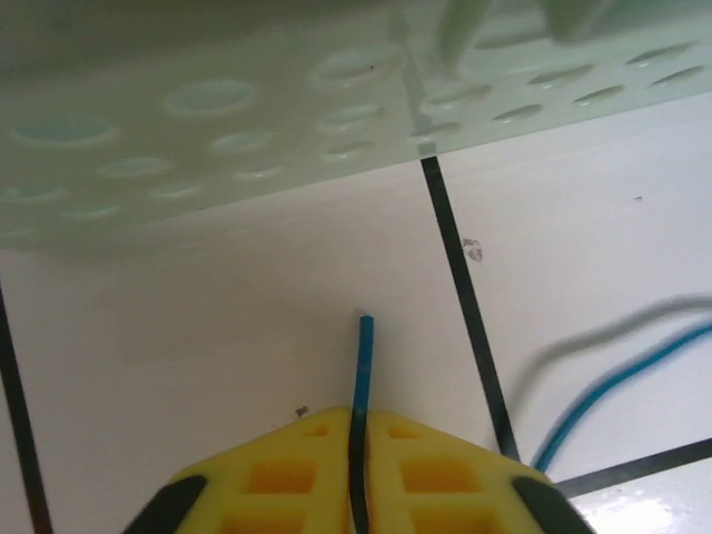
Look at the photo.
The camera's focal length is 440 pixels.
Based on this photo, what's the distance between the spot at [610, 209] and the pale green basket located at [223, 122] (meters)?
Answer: 0.087m
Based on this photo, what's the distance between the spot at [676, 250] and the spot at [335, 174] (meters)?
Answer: 0.079m
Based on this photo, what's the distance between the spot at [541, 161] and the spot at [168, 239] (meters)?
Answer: 0.084m
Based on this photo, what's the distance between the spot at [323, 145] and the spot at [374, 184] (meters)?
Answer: 0.027m
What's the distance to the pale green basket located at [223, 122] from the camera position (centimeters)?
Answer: 5.5cm
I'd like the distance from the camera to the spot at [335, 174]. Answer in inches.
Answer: 3.6in
